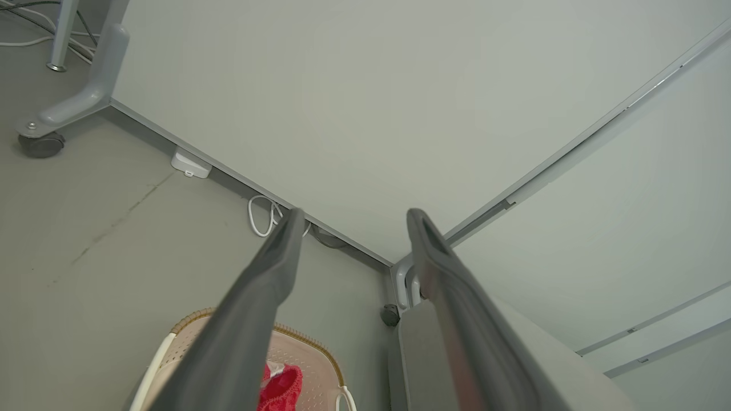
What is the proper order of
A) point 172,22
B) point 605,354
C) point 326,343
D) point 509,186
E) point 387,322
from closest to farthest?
point 172,22 → point 326,343 → point 509,186 → point 387,322 → point 605,354

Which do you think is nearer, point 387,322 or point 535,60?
point 535,60

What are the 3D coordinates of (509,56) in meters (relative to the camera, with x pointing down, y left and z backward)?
(-0.308, -0.316, -0.602)

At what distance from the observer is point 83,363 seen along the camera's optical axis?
0.385 m

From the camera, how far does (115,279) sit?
0.481 meters

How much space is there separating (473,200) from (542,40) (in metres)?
0.429

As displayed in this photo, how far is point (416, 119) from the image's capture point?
2.242ft

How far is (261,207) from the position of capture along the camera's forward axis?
84.5 cm

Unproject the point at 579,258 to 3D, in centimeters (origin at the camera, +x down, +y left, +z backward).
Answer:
(21.8, -76.4, -97.2)

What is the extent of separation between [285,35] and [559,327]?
61.18 inches

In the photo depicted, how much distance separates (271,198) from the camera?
801 mm

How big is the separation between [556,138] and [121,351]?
1.016 metres

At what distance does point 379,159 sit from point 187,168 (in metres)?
0.514

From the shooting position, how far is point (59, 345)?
377 millimetres

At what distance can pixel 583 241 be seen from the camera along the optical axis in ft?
3.036

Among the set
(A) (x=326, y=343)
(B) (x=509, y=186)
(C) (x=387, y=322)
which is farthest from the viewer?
(C) (x=387, y=322)

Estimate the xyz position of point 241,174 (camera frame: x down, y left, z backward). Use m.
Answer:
(-0.062, 0.335, -0.758)

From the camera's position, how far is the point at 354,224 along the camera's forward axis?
874mm

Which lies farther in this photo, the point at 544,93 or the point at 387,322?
the point at 387,322

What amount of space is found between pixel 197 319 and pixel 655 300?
5.482 feet

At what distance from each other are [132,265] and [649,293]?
173.3 centimetres

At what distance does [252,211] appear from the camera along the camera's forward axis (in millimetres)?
811
